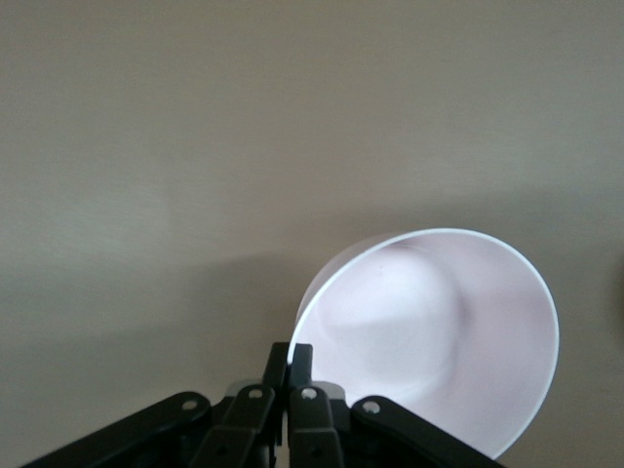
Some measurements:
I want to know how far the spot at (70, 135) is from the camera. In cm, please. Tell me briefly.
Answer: Estimated at 28.6 centimetres.
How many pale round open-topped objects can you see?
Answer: There is one pale round open-topped object.
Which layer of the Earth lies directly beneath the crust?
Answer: The mantle
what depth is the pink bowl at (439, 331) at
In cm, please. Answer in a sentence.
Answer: That's 19.3 centimetres.
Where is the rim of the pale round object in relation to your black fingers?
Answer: Its rim is between the tips of your black fingers.
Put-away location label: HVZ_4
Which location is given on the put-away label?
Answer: HVZ_4
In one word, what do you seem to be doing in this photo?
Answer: Grasping
